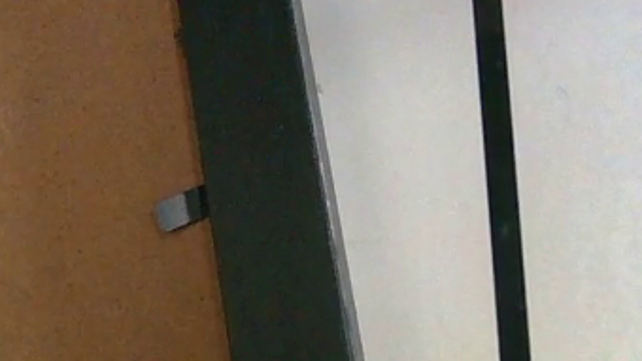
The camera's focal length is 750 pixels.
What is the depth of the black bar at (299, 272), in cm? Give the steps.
Real span ~ 1.5 cm
Endpoints: (222, 285), (343, 265)
Apparent span = sqrt((343 - 222)**2 + (285 - 265)**2) = 123 px
Depth = focal length * real span / apparent span = 750 * 1.5 / 123 = 9.1 cm
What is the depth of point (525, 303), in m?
0.098
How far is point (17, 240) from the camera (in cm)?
10.4
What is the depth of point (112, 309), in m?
0.100
